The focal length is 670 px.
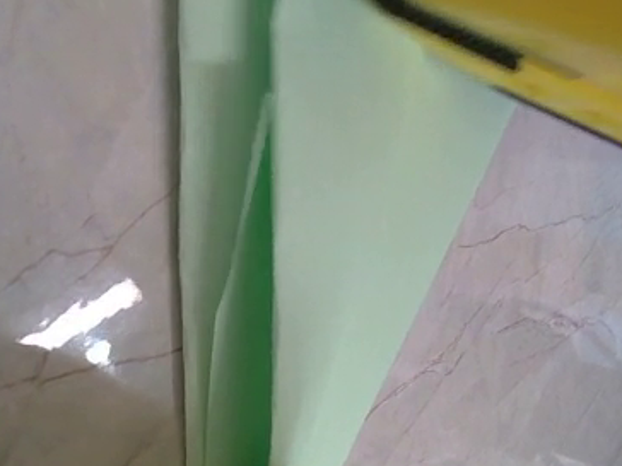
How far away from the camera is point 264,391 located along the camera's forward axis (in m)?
0.088

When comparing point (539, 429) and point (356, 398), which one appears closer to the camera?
point (356, 398)

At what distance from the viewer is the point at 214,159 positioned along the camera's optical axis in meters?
0.075

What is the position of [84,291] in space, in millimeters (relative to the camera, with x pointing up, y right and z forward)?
(-6, -22, 65)

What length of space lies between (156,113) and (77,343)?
0.081ft

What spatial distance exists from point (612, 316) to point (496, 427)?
91 millimetres

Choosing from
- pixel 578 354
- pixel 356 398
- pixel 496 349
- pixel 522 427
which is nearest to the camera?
pixel 356 398

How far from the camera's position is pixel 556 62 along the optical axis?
2.60 inches

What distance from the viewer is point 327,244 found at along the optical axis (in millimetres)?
93

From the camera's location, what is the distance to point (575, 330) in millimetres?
201

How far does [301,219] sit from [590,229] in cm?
13.1

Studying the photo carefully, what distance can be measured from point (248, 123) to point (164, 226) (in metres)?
0.016

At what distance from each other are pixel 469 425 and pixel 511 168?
0.057m

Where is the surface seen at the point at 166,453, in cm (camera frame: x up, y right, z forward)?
(-2.6, -1.7, 7.8)

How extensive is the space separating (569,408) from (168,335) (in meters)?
0.174

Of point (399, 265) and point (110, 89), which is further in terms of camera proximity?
point (399, 265)

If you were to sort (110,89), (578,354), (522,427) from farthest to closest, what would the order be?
(578,354), (522,427), (110,89)

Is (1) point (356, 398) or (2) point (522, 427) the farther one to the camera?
(2) point (522, 427)

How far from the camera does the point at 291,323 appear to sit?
0.090 meters

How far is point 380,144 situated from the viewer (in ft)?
0.322

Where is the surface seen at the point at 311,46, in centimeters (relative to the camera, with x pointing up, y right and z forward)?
(2.2, 0.0, 8.2)

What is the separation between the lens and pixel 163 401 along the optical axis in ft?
0.249

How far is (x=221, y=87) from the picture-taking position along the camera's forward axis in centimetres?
7.4
